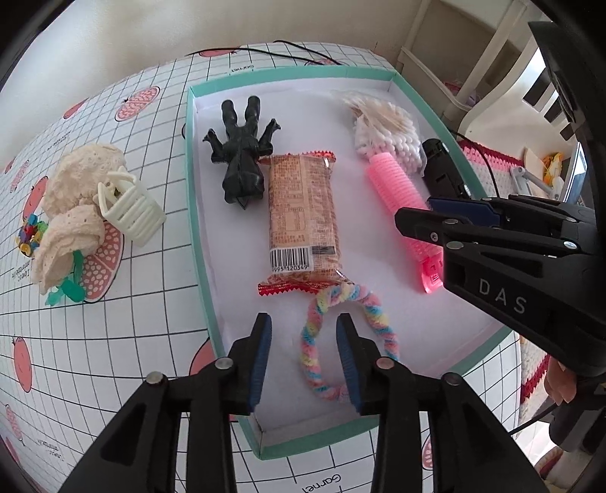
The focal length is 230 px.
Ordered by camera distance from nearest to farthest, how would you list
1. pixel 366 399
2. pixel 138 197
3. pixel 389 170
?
pixel 366 399 < pixel 138 197 < pixel 389 170

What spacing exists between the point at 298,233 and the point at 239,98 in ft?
0.549

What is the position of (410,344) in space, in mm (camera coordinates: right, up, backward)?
(75, -60, -141)

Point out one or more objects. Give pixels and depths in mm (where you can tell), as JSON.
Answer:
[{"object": "pastel hair tie", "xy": [309, 353]}, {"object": "snack packet", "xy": [301, 215], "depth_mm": 137}, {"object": "checked tablecloth", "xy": [113, 341], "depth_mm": 123}, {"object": "green tray", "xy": [196, 234]}]

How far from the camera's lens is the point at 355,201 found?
0.167 meters

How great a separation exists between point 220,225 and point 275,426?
0.138 meters

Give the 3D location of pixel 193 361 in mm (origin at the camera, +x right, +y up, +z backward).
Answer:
(-70, -66, -128)

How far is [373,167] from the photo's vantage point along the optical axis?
15.6 centimetres

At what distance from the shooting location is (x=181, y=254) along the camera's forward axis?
146 millimetres

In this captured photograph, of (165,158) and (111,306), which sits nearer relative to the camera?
(111,306)

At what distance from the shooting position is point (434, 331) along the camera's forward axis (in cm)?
14.5

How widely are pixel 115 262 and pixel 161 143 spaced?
11.8cm

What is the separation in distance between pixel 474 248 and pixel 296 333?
108mm

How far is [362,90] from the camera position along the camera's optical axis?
20.9 centimetres

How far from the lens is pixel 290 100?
0.632ft

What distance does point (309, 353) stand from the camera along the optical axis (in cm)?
12.9

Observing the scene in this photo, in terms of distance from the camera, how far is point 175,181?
162 millimetres
